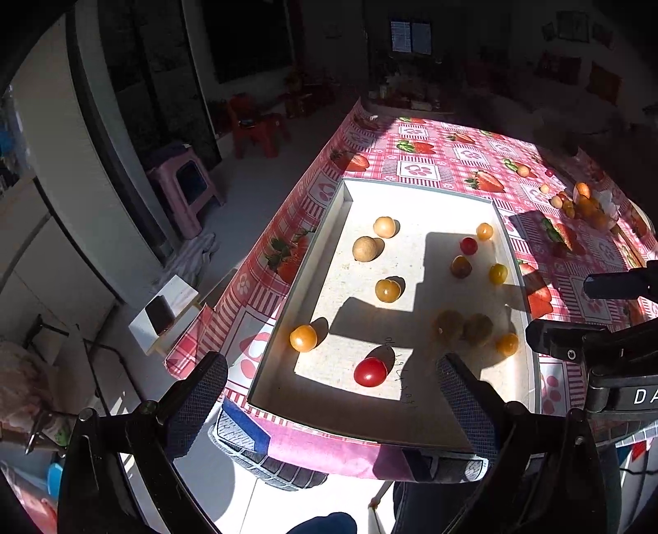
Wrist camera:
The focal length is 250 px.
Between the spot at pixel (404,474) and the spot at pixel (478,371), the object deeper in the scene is the spot at pixel (478,371).
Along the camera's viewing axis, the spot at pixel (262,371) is 16.2 centimeters out.
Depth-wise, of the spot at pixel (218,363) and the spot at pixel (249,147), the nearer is the spot at pixel (218,363).
